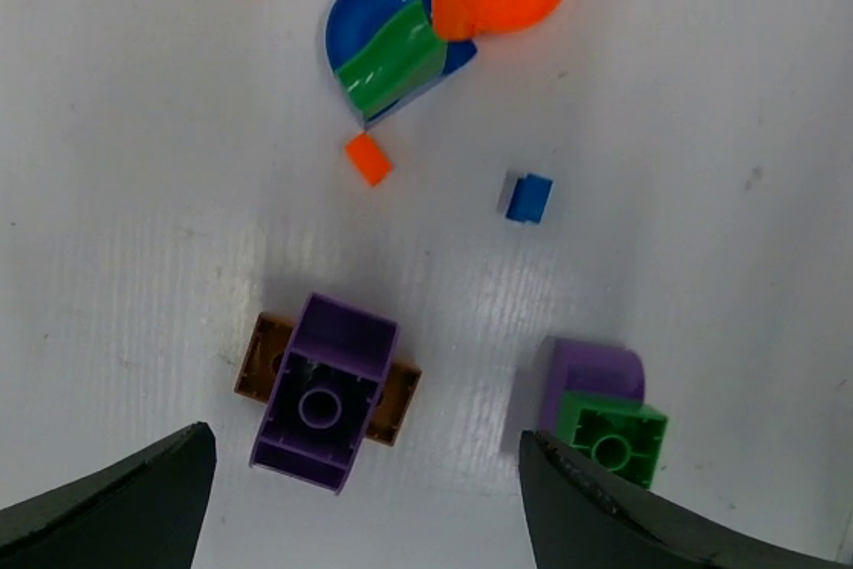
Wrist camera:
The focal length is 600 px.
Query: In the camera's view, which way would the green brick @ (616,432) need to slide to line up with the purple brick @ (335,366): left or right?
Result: left
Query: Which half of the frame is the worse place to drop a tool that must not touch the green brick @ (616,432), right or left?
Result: right
